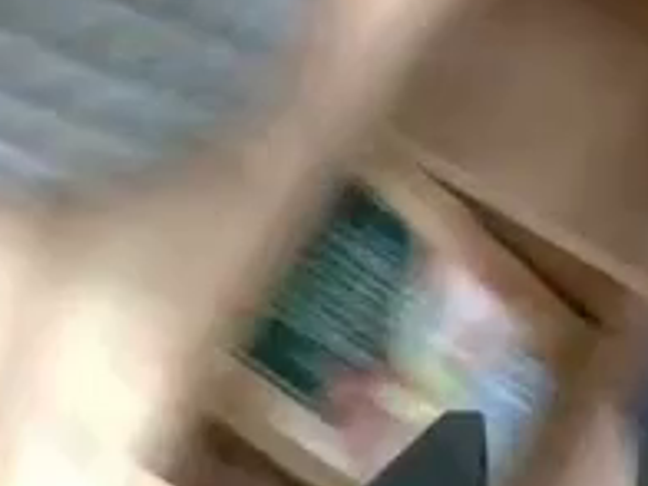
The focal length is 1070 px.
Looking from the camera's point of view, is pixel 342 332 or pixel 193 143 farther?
pixel 193 143

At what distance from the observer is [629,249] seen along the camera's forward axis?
0.264 m

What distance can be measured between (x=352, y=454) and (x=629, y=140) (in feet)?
0.388

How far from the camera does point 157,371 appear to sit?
26.4 centimetres

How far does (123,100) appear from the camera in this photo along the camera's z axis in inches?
8.51

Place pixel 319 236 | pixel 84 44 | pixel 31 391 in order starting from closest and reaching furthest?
pixel 84 44 → pixel 319 236 → pixel 31 391

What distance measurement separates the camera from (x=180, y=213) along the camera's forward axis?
27.4 cm

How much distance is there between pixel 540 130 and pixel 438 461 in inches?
7.66

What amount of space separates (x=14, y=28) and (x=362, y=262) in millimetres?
79

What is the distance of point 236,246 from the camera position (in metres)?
0.272

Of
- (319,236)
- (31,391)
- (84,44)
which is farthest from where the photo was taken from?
(31,391)

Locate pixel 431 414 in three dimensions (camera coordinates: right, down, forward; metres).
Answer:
(0.022, 0.035, 0.218)

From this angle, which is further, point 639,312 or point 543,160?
point 543,160

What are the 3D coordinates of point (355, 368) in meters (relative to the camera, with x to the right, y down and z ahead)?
(0.007, 0.025, 0.213)

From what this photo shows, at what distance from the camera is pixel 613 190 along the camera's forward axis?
26.9cm

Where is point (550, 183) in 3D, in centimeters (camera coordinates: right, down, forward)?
(5.8, -1.5, 26.9)

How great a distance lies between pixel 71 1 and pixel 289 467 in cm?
9.1

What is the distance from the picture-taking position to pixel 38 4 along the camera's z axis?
0.561 feet

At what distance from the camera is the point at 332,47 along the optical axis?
0.286 m

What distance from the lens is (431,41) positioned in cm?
23.7

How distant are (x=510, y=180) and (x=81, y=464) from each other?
124mm

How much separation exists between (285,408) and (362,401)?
0.052 feet
